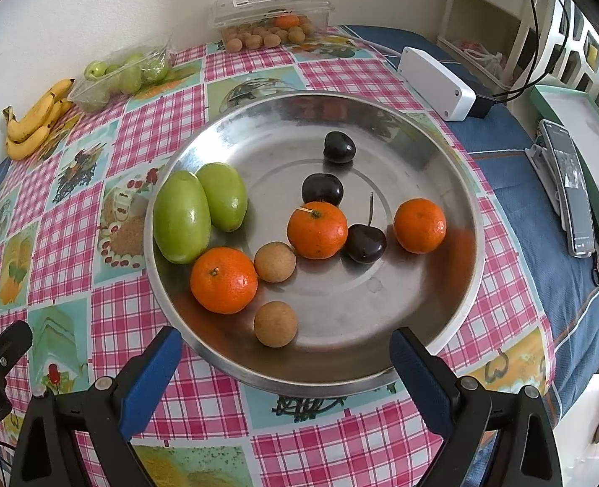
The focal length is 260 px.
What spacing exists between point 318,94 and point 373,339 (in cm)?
19.9

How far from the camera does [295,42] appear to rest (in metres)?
0.31

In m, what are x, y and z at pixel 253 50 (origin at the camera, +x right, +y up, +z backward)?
(-0.065, 0.300, -0.312)

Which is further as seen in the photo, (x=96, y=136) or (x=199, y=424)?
(x=96, y=136)

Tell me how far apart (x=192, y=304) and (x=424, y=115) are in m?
0.29

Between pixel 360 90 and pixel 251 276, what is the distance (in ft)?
0.81

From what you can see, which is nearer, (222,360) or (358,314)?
(222,360)

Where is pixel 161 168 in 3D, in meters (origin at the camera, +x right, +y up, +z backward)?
(-0.129, 0.072, -0.211)

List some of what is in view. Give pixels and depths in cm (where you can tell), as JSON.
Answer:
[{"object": "white power box", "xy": [436, 82], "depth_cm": 22.3}, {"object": "phone", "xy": [571, 187]}, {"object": "round steel plate", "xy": [445, 170], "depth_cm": 17.1}, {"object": "green-edged tray", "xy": [579, 120]}]

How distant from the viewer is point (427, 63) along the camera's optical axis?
0.728 feet

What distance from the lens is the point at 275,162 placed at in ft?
0.68

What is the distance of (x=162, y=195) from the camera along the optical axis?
13.3 cm

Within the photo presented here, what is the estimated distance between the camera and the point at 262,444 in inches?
4.66

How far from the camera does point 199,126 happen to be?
0.23 meters

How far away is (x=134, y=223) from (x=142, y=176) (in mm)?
52

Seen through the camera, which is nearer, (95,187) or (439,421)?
(439,421)

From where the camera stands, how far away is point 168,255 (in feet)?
0.45

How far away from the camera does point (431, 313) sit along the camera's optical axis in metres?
0.14
